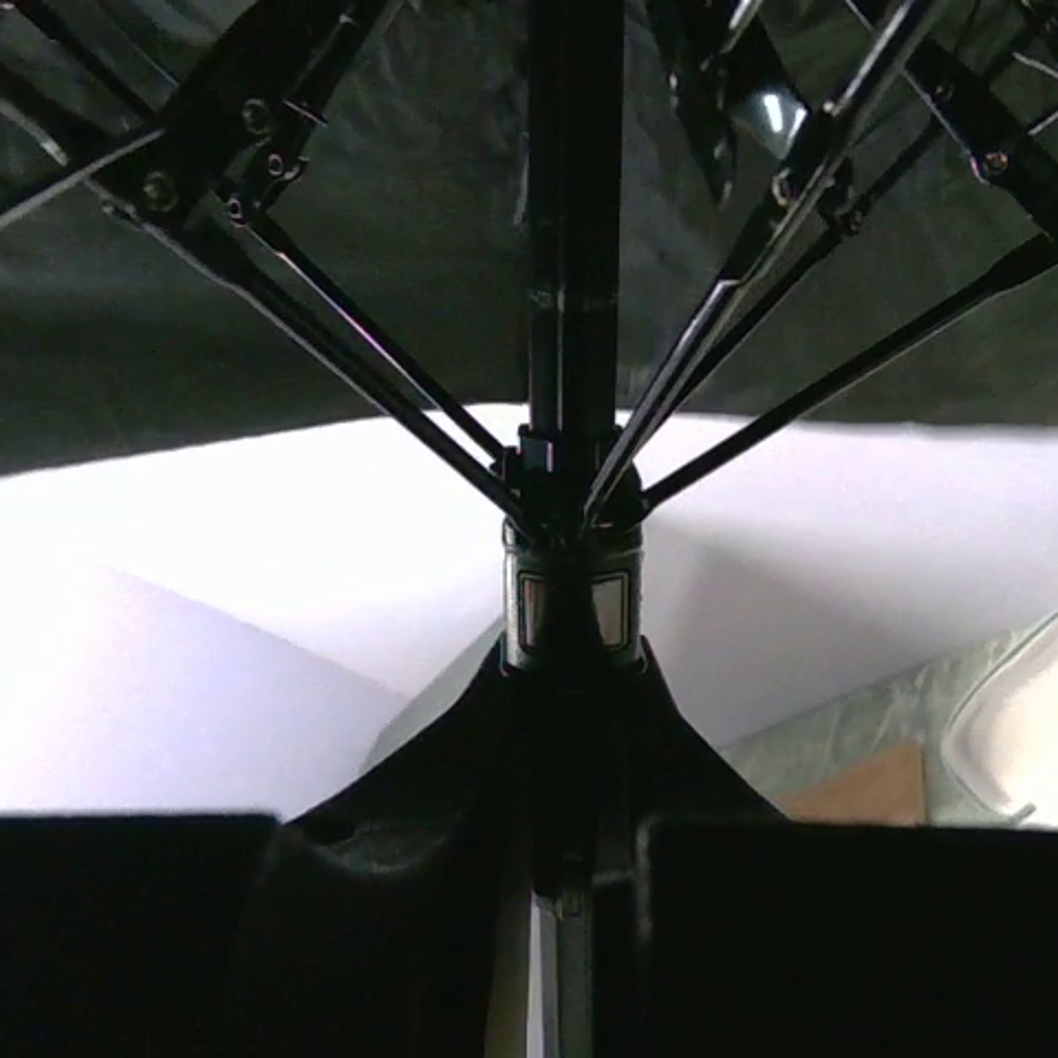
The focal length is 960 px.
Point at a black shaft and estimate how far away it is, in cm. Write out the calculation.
Location: (571, 186)
Edge pixels: (530, 238), (619, 239)
Apparent span = √((619 - 530)² + (239 - 238)²) = 89 px
Physical span ≈ 1.0 cm
Distance from the camera = focal length × physical span / apparent span = 960 × 1.0 / 89 = 10.8 cm
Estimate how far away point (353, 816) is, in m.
0.074
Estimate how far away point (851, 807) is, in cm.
76.7
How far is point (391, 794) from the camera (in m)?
0.082
